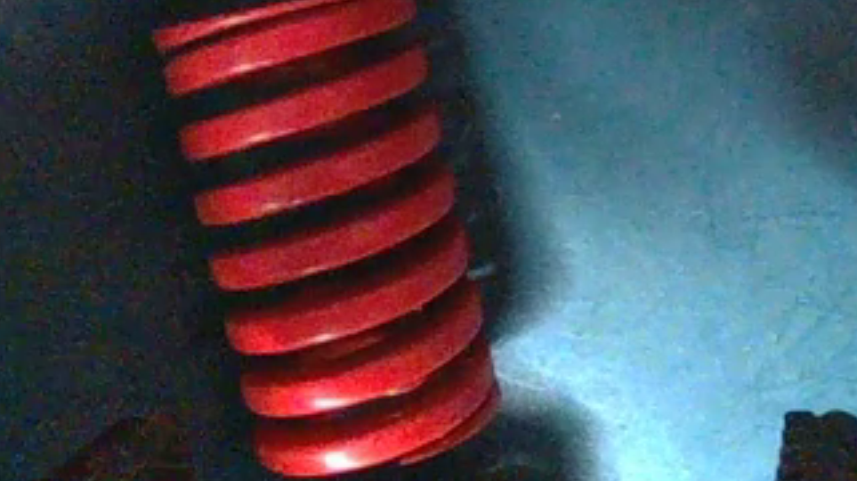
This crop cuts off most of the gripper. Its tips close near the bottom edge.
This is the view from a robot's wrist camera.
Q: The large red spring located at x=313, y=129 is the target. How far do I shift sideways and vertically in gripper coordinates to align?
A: The gripper should go 0.017 m to the left and 0.022 m up.
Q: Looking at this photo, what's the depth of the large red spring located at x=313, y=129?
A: About 0.108 m.
